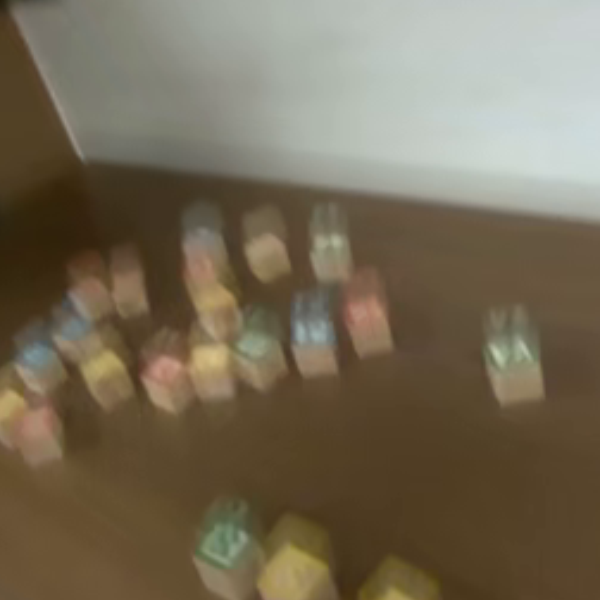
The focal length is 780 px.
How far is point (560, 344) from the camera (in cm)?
55.6
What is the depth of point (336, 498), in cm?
49.6
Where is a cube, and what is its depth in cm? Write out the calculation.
Location: (296, 584)
Opposite edges: (263, 568), (333, 584)
Span in the image = √((333 - 263)² + (584 - 568)²) = 72 px
Physical span ≈ 3.9 cm
Distance from the camera = focal length × physical span / span in the image = 780 × 3.9 / 72 = 42.2 cm
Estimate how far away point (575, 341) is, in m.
0.554
